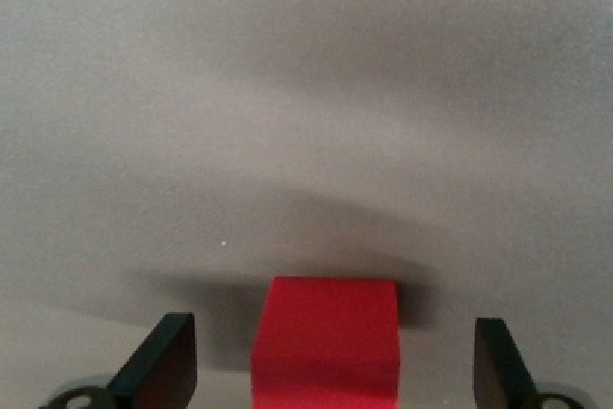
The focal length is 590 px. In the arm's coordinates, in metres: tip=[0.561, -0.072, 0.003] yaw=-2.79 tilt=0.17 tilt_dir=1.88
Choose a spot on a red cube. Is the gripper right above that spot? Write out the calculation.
Red cube: at (329, 377)
Spot straight below the gripper: (334, 363)
Gap right in the picture ≈ 0.002 m
Gap up in the picture ≈ 0.016 m (measured parallel to the ground, though from here the point appears below the landing spot)
Picture right, in the arm's axes = (cos(yaw), sin(yaw)) = (cos(-2.79), sin(-2.79)) = (-0.939, -0.344)
Picture up, in the arm's axes = (-sin(yaw), cos(yaw)) = (0.344, -0.939)
Move = gap right × picture right + gap up × picture up = 0.002 × (-0.939, -0.344) + 0.016 × (0.344, -0.939) = (0.004, -0.016) m
New position = tip + move = (0.561, -0.072) + (0.004, -0.016) = (0.565, -0.088) m
Distance to move = √(0.004² + (-0.016)²) = 0.016 m
Lined up (within 0.02 m)? 0.016 < 0.02, so yes
